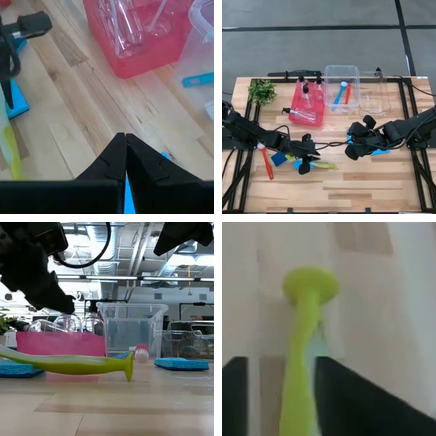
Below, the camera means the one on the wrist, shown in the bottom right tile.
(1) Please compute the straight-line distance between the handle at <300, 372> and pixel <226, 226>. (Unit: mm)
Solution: Best guess: 104 mm.
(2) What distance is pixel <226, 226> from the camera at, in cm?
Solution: It's about 22.7 cm away.
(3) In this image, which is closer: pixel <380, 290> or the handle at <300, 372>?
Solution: That's the handle at <300, 372>.
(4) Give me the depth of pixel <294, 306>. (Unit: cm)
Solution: Depth: 21.4 cm.
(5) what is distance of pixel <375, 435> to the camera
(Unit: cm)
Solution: Roughly 7.1 cm from the viewpoint.
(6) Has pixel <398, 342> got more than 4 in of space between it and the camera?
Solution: Yep.
